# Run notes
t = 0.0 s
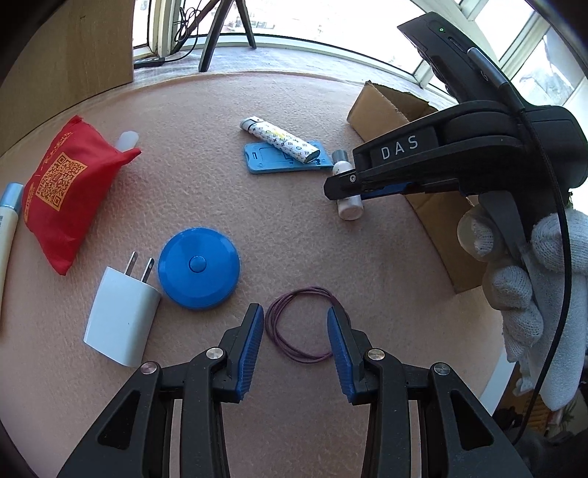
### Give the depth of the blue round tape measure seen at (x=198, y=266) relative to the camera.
12.0 cm.

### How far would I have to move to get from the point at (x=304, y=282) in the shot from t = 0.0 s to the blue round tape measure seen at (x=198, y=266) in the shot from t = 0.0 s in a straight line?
6.9 cm.

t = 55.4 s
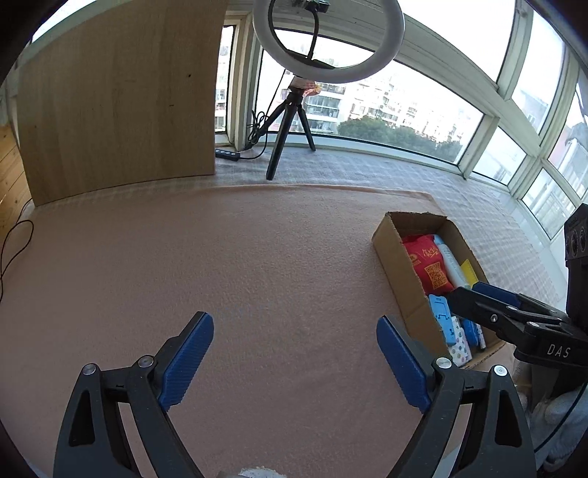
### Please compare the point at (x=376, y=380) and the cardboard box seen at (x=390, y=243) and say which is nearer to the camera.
The point at (x=376, y=380).

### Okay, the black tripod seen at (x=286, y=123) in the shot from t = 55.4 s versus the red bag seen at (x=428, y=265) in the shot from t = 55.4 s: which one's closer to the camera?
The red bag.

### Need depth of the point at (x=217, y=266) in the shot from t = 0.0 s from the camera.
12.4 cm.

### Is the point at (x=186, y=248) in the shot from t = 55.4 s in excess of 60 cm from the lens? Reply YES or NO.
NO.

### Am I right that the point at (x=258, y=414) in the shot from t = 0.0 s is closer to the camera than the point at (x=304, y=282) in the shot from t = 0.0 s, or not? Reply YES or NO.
YES.

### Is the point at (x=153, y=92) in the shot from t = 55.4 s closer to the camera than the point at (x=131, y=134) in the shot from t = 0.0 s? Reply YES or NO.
NO.

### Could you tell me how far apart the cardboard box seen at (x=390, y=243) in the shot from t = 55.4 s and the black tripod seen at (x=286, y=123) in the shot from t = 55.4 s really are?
29.8 cm.

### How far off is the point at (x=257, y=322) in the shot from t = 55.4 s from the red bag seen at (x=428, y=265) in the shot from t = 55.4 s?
24.7 cm.

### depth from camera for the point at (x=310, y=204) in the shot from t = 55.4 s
40.4 cm.

